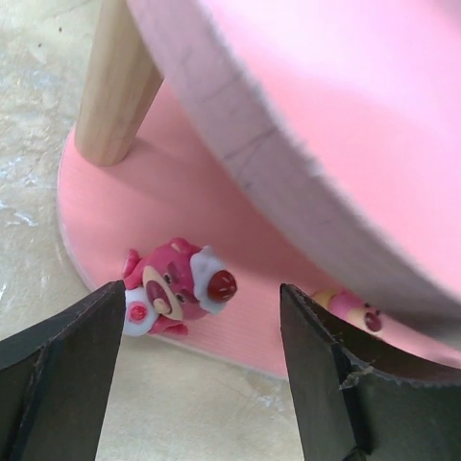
side offset from the gripper to the hot-pink figurine near 343,303: Right by 79 mm.
camera-to-pink toy near 181,283 distance: 152 mm.
fingers to the hot-pink figurine near 343,303 forward along the gripper's pointing direction: 34 mm.
remaining stroke from the jaw tips to the wooden post near 123,79: 55 mm.
